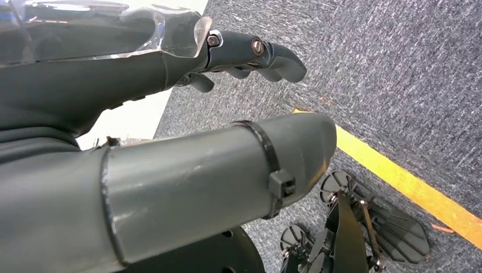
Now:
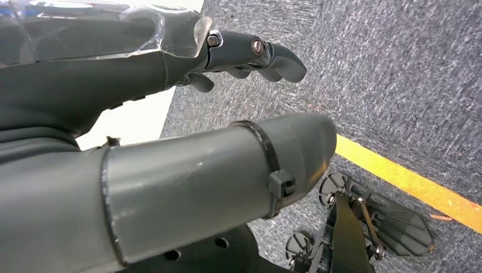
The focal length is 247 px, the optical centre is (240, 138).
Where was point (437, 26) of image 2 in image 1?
[472, 28]
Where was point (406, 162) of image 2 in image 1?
[414, 169]
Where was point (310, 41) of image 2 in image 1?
[329, 29]
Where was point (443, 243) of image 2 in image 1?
[440, 254]
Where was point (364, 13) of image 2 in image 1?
[392, 4]
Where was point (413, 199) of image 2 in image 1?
[416, 207]
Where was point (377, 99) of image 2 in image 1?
[393, 100]
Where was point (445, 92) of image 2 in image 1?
[468, 101]
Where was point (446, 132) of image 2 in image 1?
[462, 143]
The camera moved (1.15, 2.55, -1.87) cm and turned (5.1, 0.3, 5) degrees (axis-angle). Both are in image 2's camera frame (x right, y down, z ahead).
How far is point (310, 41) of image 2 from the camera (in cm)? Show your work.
In image 1: (329, 29)
Lens distortion: small
Corrected for the turn = (329, 29) rotated by (-5.1, -0.3, -5) degrees = (316, 48)
Shift in y = 48 − 41 = 7 px, too small to triangulate
Depth ≈ 69.3 cm
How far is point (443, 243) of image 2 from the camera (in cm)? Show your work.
In image 1: (440, 254)
Lens distortion: small
Corrected for the turn = (440, 254) rotated by (-5.1, -0.3, -5) degrees = (457, 262)
Shift in y = 262 − 243 = 19 px
Pixels from centre = 262 − 138 = 124 px
Depth = (focal length × move down − pixels from centre × move ahead) ÷ shift = (247 × 2.55 − 124 × (-1.87)) ÷ 19 = (629.85 − (-231.88)) ÷ 19 = 861.73 ÷ 19 = 45.4 cm
